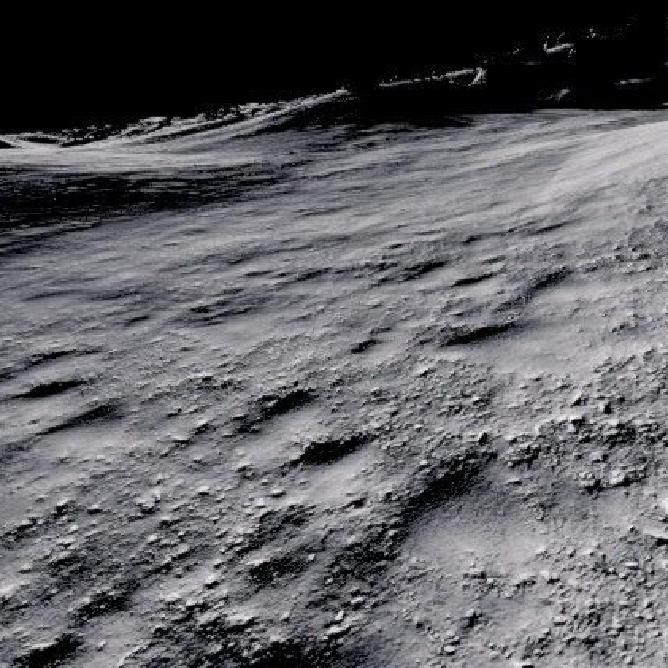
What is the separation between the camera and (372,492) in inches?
150

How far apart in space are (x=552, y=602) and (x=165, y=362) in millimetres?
5419

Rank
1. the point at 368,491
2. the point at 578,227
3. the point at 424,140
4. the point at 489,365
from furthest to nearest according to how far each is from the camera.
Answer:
1. the point at 424,140
2. the point at 578,227
3. the point at 489,365
4. the point at 368,491

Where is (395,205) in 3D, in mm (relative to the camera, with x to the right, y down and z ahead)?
(1646, -3298, 13017)

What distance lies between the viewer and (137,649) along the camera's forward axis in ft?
10.1

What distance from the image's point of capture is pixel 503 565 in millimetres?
2947

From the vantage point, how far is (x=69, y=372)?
7024mm

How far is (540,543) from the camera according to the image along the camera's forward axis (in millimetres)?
3013

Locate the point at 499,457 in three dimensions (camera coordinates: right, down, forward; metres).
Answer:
(1.28, 0.95, 3.77)

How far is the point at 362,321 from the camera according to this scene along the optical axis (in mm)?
6855

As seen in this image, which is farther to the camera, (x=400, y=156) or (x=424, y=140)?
(x=424, y=140)

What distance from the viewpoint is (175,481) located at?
14.8 feet

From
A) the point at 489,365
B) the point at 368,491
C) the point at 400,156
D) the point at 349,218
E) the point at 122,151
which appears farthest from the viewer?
the point at 122,151

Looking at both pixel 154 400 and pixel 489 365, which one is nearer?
pixel 489 365

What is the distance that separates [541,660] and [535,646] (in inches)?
2.9

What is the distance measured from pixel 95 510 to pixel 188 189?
1530cm

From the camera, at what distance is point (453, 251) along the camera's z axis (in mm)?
8894

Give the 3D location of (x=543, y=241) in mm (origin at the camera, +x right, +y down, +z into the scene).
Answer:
(3509, -1532, 8161)

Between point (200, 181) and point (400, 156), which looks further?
point (400, 156)

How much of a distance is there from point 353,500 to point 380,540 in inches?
18.2

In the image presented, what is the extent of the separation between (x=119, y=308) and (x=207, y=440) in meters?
4.86

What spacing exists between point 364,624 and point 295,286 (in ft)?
20.8

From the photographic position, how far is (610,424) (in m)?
3.78
